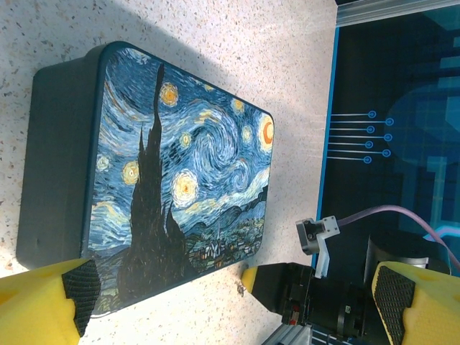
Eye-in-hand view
how wide the painted box is? Round it. Approximately 0.13 metres.
I'd like the real length of the painted box, please. Round it. Approximately 0.18 metres.
